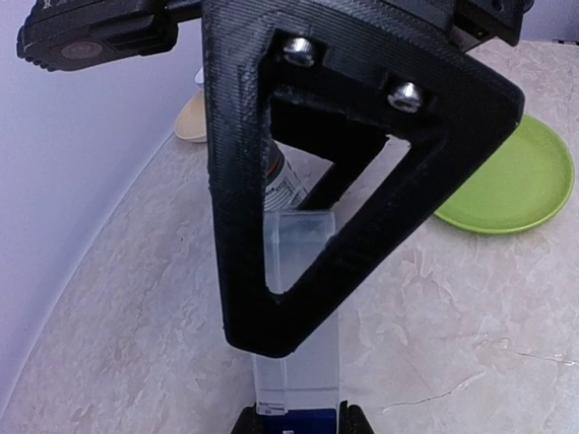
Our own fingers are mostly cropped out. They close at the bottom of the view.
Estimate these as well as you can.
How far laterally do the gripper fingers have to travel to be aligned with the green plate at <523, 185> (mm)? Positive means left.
-194
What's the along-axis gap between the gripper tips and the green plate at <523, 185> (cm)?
19.4
